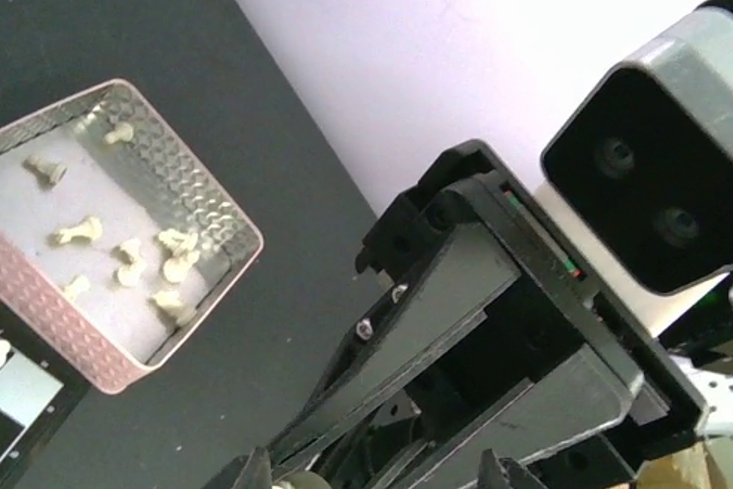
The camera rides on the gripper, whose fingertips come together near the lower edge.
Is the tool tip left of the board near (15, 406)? no
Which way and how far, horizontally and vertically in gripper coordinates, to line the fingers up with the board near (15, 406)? It's 207 millimetres left and 133 millimetres down in the gripper's frame.
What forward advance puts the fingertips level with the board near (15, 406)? Around 192 millimetres forward.
